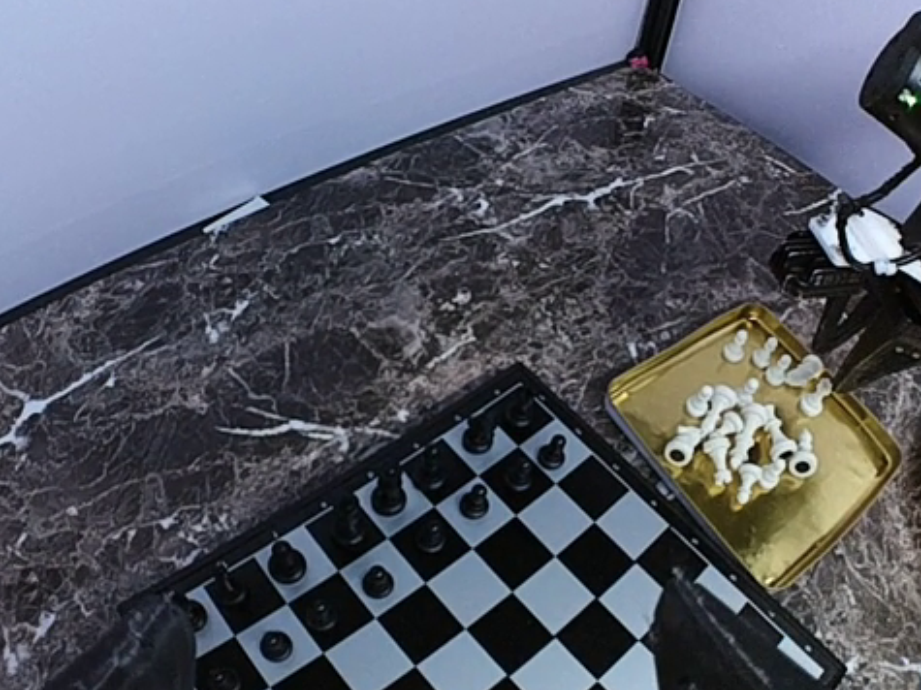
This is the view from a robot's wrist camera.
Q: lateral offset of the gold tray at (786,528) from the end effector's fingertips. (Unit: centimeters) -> Right by 23.0 centimeters
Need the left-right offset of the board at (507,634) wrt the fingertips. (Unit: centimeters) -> Right by 4.5 centimeters
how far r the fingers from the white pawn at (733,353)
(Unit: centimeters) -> 41.9 centimeters
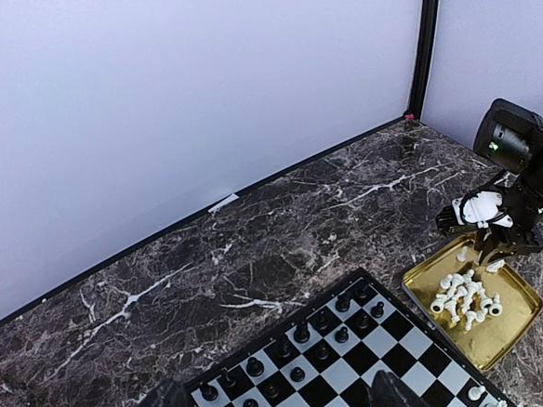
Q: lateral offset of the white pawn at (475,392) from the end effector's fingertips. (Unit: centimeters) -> Right by 22.2 centimeters
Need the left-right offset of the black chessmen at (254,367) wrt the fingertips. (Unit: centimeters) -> Left by 2.2 centimeters
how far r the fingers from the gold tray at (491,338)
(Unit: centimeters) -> 38.2 centimeters
